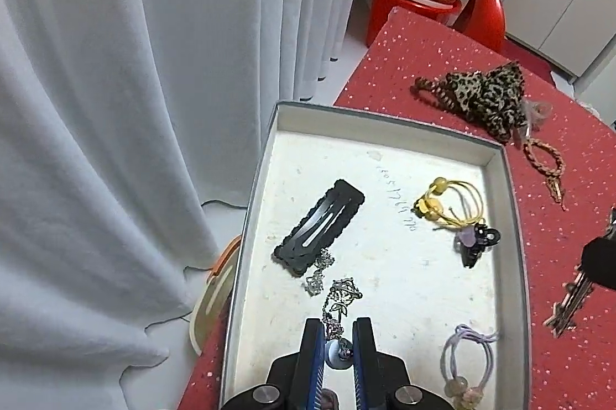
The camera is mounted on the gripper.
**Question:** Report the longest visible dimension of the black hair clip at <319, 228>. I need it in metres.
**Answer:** 0.082 m

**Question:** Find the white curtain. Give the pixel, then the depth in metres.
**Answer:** <59, 140>, 0.214 m

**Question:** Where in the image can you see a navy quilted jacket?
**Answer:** navy quilted jacket not found

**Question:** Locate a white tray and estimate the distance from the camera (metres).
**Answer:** <513, 217>, 0.260 m

